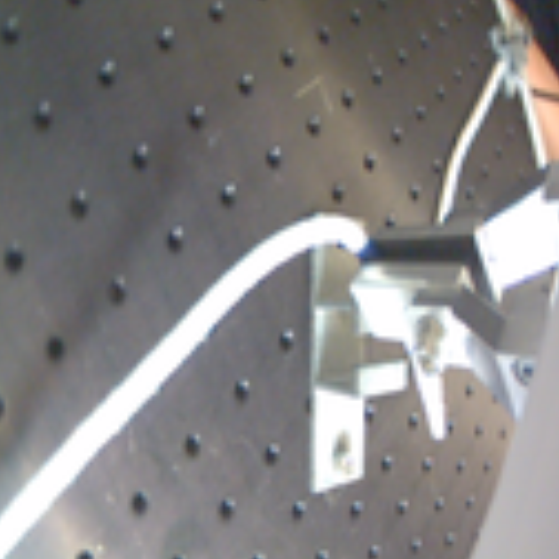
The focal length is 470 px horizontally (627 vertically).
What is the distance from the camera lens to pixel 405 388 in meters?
0.230

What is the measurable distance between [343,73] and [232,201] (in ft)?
0.253

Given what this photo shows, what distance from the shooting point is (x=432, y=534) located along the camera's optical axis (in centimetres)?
24.6

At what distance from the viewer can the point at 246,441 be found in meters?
0.175

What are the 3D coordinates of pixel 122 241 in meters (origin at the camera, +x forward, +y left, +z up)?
(0.150, 0.052, 0.009)

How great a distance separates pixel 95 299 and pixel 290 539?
10.9 cm

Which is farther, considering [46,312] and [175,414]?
[175,414]

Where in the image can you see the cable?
[197,339]

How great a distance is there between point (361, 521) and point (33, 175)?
7.02 inches

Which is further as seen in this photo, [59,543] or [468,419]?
[468,419]

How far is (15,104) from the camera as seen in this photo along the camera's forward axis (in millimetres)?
129

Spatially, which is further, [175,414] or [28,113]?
[175,414]

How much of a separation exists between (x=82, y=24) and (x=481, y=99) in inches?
9.63

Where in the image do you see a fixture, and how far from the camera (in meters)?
(357,374), 0.173 meters

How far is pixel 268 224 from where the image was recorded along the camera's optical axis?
0.601ft

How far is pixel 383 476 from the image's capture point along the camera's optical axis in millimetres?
220

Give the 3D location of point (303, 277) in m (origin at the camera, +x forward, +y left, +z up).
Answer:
(0.193, -0.010, 0.001)

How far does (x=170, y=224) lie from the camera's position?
0.160 meters

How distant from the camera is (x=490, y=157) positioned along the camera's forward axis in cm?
28.6
